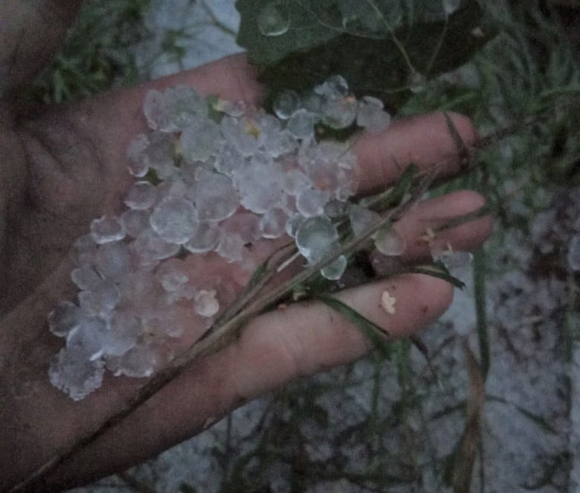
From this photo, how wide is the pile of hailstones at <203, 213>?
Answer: Just about 61 mm.
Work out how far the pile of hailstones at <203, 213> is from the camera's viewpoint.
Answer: 285 mm from the camera.
